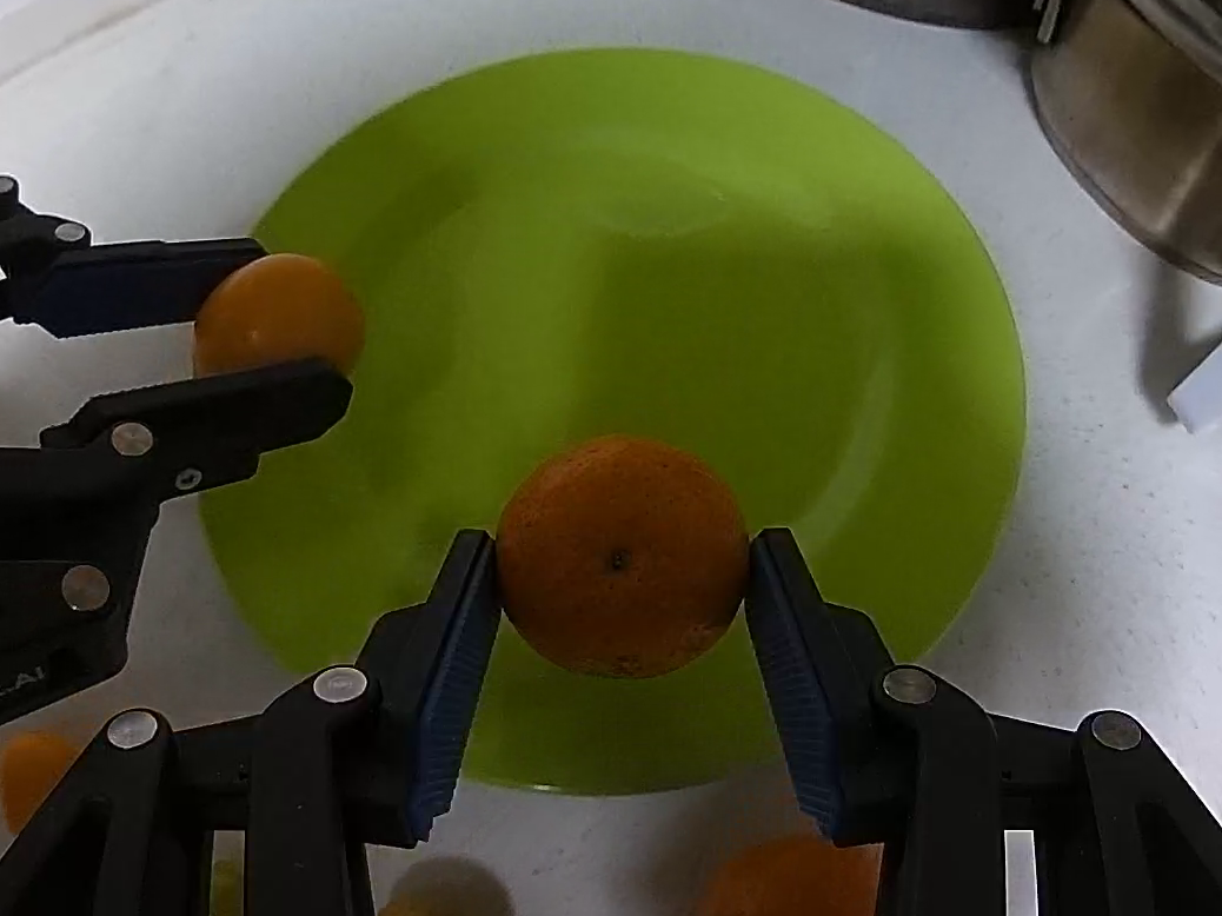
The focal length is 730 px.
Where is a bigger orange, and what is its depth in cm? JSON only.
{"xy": [622, 549], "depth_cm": 10.4}
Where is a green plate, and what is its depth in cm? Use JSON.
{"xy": [686, 251], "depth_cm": 20.8}
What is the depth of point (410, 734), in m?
0.070
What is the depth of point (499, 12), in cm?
29.0
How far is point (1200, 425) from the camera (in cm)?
15.1
